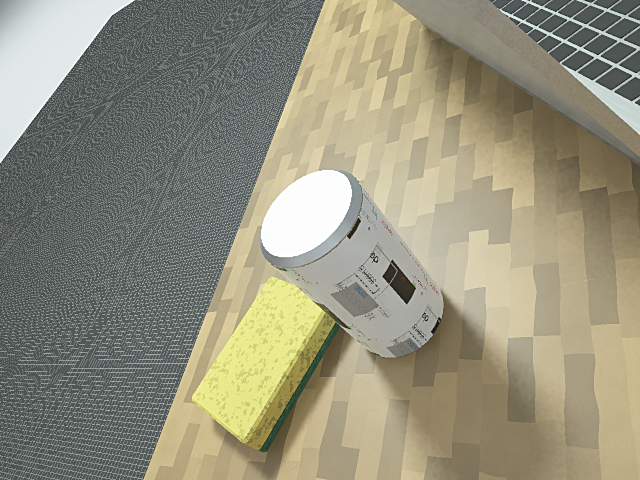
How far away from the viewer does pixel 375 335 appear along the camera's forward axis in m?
0.306

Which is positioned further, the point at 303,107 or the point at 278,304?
the point at 303,107

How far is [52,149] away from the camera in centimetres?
377.5

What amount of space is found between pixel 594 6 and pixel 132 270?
194.9 centimetres

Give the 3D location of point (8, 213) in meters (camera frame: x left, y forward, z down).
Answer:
(2.133, 3.447, -0.181)

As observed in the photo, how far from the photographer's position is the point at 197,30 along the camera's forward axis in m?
3.504

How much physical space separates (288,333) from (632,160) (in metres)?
0.254

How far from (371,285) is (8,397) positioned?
7.339ft

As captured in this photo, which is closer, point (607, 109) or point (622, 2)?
point (607, 109)

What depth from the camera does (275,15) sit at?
9.332 ft

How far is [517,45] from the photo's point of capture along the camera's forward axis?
212 millimetres

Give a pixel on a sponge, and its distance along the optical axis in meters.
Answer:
(266,364), 0.358 meters

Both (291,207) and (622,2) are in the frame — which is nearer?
(291,207)

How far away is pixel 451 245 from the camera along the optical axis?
1.185 ft

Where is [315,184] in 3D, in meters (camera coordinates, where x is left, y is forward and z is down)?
(0.003, 0.281, -0.031)

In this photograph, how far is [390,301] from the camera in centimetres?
28.7

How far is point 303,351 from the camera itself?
351mm

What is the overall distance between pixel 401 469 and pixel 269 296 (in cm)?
16.4
